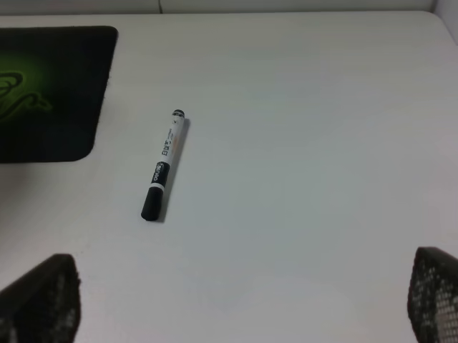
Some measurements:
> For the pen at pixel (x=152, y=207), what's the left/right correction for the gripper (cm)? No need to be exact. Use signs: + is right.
-8
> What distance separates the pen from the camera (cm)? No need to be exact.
41
